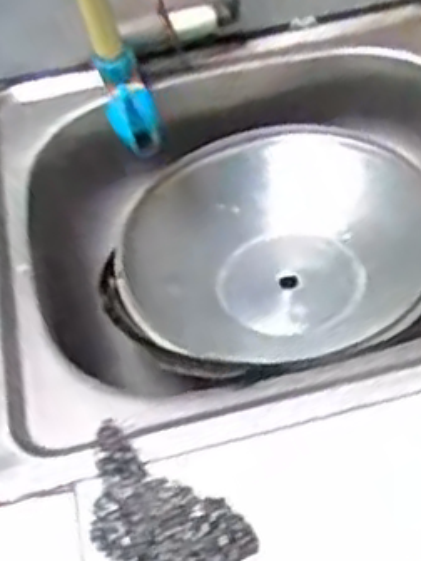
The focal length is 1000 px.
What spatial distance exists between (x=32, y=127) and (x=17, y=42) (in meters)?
0.067

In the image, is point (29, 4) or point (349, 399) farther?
point (29, 4)

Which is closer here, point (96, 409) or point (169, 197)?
point (96, 409)

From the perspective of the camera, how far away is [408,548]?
590mm

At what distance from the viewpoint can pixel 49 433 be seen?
60.9cm

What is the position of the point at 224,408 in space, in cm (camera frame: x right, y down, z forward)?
(0.9, 7.8, 61.4)

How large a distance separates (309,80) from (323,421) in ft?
1.186

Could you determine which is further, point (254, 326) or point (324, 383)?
point (254, 326)

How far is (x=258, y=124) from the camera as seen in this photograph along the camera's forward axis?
0.864 metres

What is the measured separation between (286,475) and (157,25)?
0.390 meters

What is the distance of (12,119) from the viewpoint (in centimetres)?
80.8

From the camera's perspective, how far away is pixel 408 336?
25.98 inches

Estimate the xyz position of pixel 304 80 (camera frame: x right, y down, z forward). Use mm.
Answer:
(81, -172, 854)

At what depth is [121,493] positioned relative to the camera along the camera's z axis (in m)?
0.574

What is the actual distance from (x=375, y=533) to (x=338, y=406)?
0.255 ft

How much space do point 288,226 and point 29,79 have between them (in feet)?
0.803

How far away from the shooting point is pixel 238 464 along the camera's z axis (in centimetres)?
59.3

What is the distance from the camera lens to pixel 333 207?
82.9cm

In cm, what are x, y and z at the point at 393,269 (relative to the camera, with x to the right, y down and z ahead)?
(13.9, -0.8, 75.1)

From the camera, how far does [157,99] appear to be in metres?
0.833

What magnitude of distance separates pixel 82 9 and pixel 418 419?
0.418 meters
